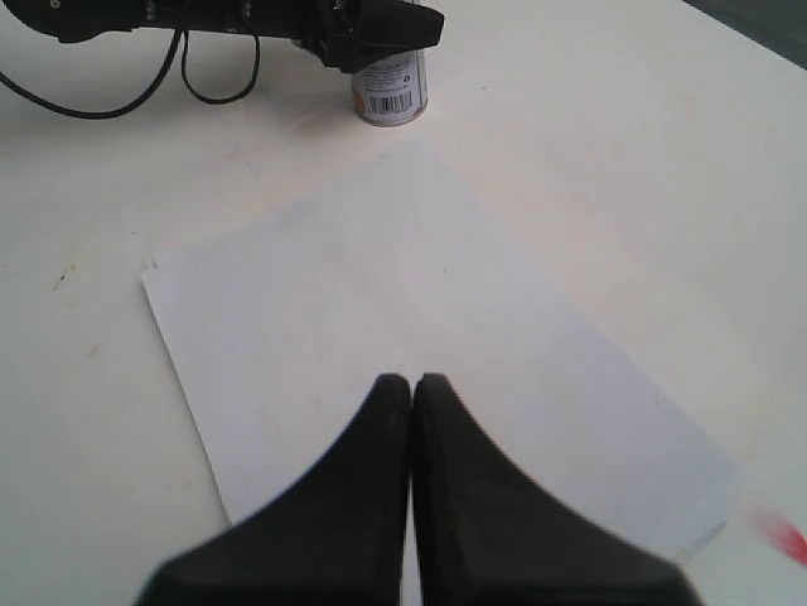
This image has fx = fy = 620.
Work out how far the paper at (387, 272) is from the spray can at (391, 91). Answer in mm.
About 145 millimeters, straight-line.
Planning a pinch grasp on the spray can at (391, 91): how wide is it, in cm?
Looks like 5.6 centimeters.
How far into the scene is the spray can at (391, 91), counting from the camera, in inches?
The spray can at (391, 91) sits about 18.0 inches away.
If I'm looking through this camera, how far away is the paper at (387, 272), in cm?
Its depth is about 39.7 centimeters.
